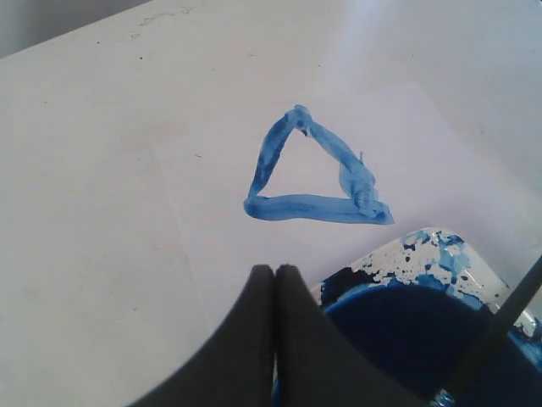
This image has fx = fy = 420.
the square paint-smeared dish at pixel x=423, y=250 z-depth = 32 centimeters
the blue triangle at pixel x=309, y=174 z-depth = 37 centimeters
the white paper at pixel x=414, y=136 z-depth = 42 centimeters
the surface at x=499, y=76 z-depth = 49 centimeters
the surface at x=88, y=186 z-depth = 34 centimeters
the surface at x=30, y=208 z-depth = 32 centimeters
